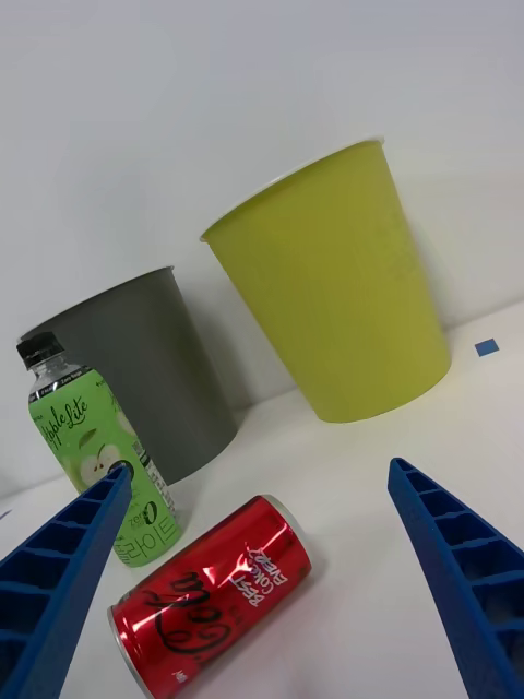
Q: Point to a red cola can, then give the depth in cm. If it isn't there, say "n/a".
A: (214,594), 22 cm
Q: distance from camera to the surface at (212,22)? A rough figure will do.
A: 49 cm
